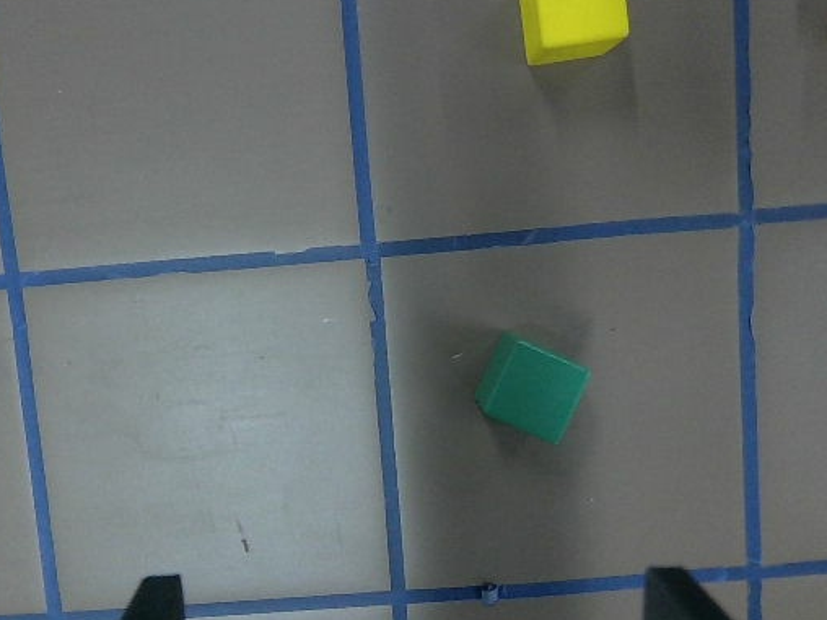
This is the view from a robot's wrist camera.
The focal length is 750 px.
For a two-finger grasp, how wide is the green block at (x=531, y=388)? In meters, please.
I'd put it at 0.056 m.
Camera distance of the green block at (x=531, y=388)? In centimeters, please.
44.8 cm, roughly.
